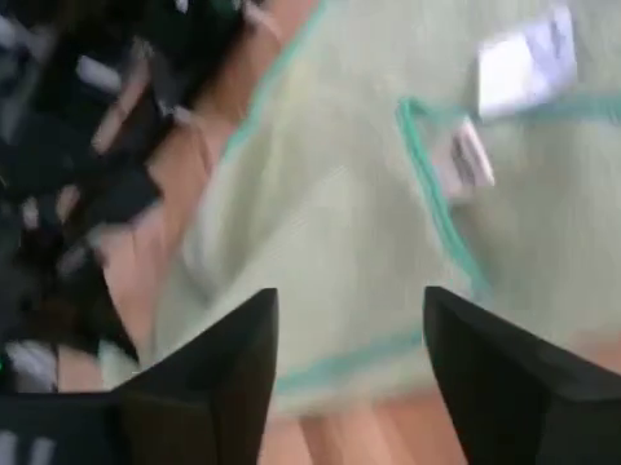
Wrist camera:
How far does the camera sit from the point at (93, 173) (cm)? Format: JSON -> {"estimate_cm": 23.7}
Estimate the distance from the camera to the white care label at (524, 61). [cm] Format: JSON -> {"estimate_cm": 17.2}
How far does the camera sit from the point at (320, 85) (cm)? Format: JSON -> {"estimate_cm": 25.9}
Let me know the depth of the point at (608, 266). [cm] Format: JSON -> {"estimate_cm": 13.5}
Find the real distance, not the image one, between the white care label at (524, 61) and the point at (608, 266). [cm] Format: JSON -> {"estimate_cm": 9.0}
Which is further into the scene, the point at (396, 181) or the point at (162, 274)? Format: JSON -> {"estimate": "point at (162, 274)"}
